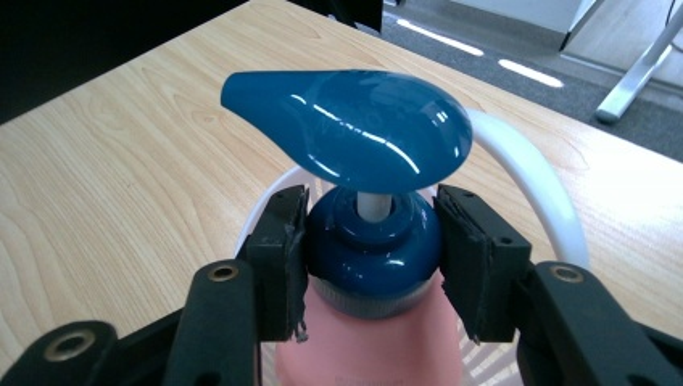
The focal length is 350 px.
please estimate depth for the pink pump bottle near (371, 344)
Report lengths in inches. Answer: 3.3
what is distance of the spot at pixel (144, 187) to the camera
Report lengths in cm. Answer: 28.6
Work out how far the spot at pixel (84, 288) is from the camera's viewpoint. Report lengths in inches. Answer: 9.3
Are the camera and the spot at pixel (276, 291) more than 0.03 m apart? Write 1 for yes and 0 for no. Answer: 1
